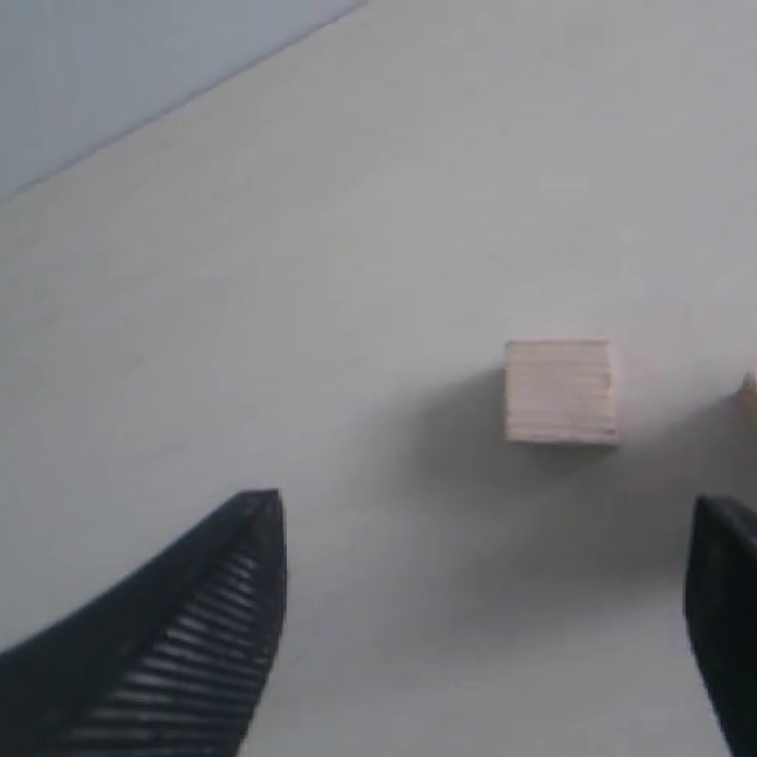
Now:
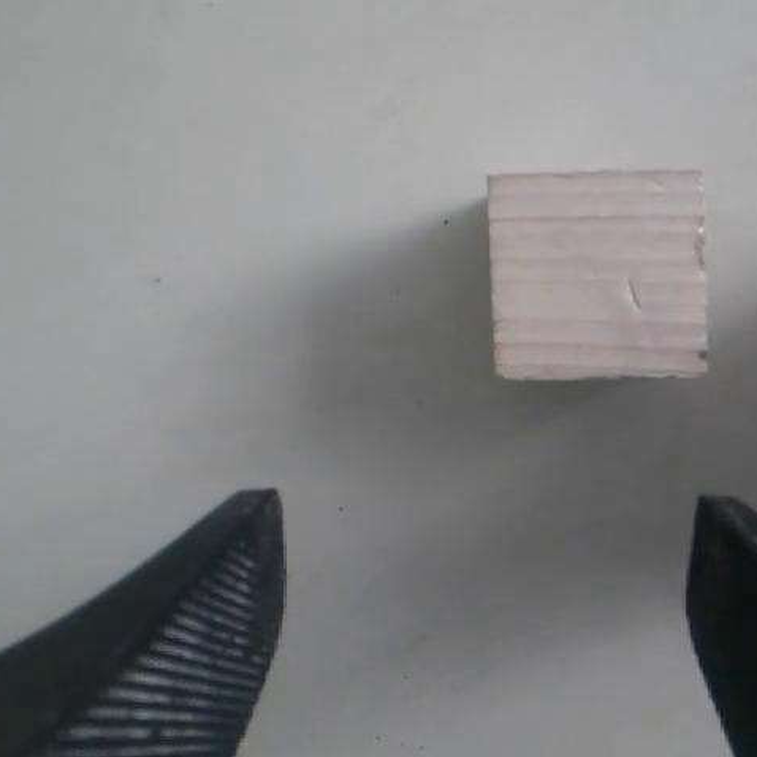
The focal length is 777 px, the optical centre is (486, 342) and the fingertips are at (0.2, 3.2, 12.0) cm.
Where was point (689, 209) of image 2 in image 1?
[602, 360]
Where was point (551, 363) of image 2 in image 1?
[535, 433]
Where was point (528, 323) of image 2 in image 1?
[523, 413]
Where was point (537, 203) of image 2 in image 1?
[530, 355]
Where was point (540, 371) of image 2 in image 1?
[529, 437]
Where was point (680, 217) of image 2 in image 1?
[597, 363]
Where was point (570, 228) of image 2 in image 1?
[545, 367]
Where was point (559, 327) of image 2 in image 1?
[539, 415]
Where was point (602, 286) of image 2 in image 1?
[561, 395]
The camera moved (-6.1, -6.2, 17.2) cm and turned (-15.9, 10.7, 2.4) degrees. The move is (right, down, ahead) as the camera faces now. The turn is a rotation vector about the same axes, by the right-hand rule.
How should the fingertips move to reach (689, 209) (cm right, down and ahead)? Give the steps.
Same point in image 1: (602, 360)
Lens distortion: small
With the camera's turn undone = (602, 360) rotated by (15.9, -10.7, -2.4) degrees = (453, 138)
Disparity in x = 453 - 689 = -236 px
Pixels from centre = 453 - 486 = -33 px
Depth = (focal length * move right - pixels from centre * move ahead) / disparity = (777 * (-6.1) - (-33) * 17.2) / (-236) = (-4739.7 - (-567.6)) / (-236) = -4172.1 / (-236) = 17.7 cm
Right of the camera = (x - centre x) * depth / focal length = (689 - 486) * 17.7 / 777 = 4.6 cm
Down from the camera = (y - centre y) * depth / focal length = (209 - 342) * 17.7 / 777 = -3.0 cm
Offset = (right, down, depth) - fingertips = (4.6, -3.0, 17.7) - (0.2, 3.2, 12.0) = (4.4, -6.2, 5.7) cm
If I closed now, would that point be between the fingertips? no
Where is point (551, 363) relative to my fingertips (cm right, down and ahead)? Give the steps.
Same point in image 1: (535, 433)
Lens distortion: small
With the camera's turn undone = (535, 433) rotated by (15.9, -10.7, -2.4) degrees = (387, 216)
Disparity in x = 387 - 551 = -164 px
Pixels from centre = 387 - 486 = -99 px
Depth = (focal length * move right - pixels from centre * move ahead) / disparity = (777 * (-6.1) - (-99) * 17.2) / (-164) = (-4739.7 - (-1702.8)) / (-164) = -3036.9 / (-164) = 18.5 cm
Right of the camera = (x - centre x) * depth / focal length = (551 - 486) * 18.5 / 777 = 1.5 cm
Down from the camera = (y - centre y) * depth / focal length = (363 - 342) * 18.5 / 777 = 0.5 cm
Offset = (right, down, depth) - fingertips = (1.5, 0.5, 18.5) - (0.2, 3.2, 12.0) = (1.3, -2.7, 6.5) cm
If I closed now, would that point be between the fingertips? no
